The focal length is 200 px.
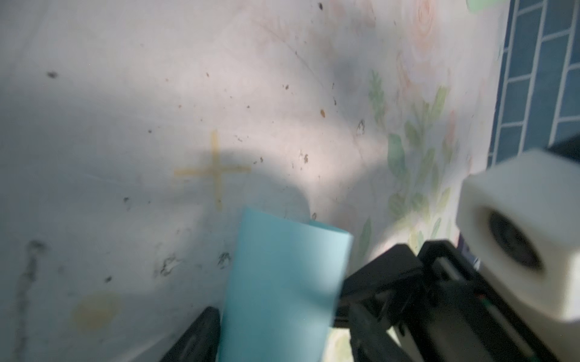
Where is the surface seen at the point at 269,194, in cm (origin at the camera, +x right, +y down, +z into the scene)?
(-0.7, 0.1, 10.3)

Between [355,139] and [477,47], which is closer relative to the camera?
[355,139]

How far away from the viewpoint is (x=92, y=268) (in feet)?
0.215

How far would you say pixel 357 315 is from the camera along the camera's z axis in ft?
0.274

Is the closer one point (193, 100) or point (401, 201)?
point (193, 100)

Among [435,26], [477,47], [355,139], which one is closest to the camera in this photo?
[355,139]

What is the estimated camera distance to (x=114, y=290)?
69mm

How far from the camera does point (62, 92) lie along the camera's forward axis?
0.187 ft

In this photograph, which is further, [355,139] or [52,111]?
[355,139]

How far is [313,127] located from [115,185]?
0.093m

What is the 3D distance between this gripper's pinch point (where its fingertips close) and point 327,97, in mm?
109

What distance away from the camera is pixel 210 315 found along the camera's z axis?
86 mm

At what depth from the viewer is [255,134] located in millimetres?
94

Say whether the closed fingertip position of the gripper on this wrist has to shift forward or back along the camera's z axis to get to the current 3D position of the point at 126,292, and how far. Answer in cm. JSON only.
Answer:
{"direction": "back", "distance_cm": 2.4}

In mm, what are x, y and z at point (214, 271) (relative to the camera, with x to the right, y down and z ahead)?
(-30, 32, 90)

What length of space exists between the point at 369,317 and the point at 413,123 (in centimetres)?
17.9

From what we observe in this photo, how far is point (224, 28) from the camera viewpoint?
0.080 metres

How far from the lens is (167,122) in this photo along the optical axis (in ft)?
0.239

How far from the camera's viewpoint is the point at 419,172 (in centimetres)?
21.6

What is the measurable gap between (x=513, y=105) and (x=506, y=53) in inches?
4.27

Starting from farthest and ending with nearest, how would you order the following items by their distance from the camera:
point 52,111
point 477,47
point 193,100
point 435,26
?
point 477,47 → point 435,26 → point 193,100 → point 52,111

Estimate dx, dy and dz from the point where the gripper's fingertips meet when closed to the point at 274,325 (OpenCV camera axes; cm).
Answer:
(-0.4, -0.3, -1.8)

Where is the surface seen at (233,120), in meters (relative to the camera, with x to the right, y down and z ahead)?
(-0.021, -0.029, 0.087)

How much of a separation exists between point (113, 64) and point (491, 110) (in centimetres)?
56.2

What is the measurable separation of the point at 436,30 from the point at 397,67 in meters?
0.085

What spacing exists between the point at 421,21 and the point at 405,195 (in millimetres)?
145

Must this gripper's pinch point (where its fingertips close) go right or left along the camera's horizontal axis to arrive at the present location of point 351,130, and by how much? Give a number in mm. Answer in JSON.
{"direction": "right", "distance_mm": 46}
